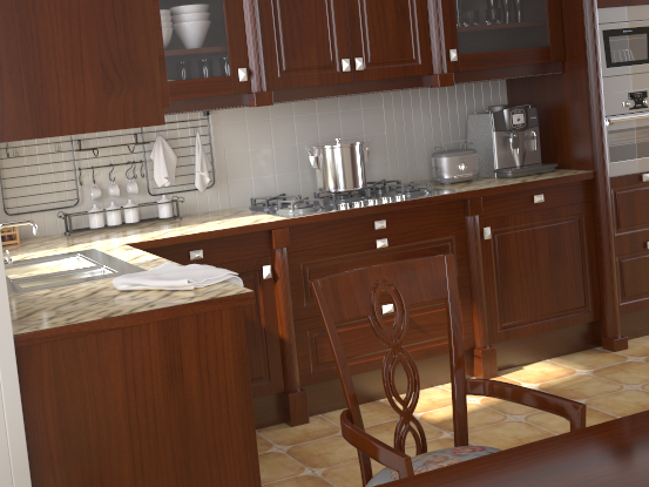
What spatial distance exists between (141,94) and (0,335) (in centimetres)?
66

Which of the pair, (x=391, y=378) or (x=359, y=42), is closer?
(x=391, y=378)

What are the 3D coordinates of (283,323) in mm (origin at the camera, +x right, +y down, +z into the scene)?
(-161, 309, 4063)

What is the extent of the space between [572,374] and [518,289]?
0.42m

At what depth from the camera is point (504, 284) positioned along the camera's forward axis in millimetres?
4540

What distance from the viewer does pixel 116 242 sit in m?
3.79

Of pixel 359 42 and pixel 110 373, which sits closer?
pixel 110 373

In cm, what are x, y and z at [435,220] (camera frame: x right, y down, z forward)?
(46, -10, 435)

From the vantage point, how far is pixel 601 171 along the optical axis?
15.2ft

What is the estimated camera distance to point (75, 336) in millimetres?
2448

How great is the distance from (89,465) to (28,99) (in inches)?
34.8

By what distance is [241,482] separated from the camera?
8.80ft

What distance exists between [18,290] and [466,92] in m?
2.77

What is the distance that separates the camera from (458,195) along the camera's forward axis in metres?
4.34

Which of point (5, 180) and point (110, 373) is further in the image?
point (5, 180)

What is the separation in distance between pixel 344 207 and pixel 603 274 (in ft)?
4.33

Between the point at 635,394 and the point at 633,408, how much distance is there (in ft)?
0.55

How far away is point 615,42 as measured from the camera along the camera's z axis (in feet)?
15.4

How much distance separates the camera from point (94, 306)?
2.62 meters

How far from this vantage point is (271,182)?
182 inches

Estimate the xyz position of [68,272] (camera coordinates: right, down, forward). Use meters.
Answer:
(-0.79, 0.09, 3.19)

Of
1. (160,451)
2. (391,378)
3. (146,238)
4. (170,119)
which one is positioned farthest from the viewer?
(170,119)

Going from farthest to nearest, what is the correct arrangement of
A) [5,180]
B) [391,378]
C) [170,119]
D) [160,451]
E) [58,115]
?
[170,119] > [5,180] > [160,451] > [58,115] > [391,378]
